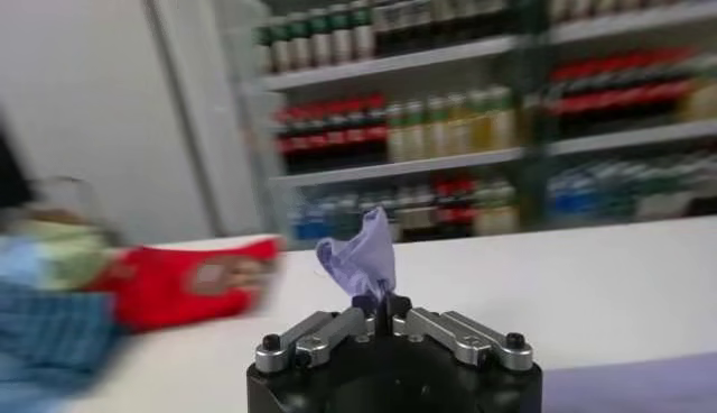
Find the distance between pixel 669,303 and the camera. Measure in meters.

about 0.384 m

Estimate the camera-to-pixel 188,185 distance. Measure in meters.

about 2.106 m

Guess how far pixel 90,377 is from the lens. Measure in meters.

about 0.408 m

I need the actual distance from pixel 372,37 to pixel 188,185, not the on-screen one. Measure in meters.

about 1.410 m

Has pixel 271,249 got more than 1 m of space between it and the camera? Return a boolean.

false

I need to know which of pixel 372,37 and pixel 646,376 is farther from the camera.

pixel 372,37

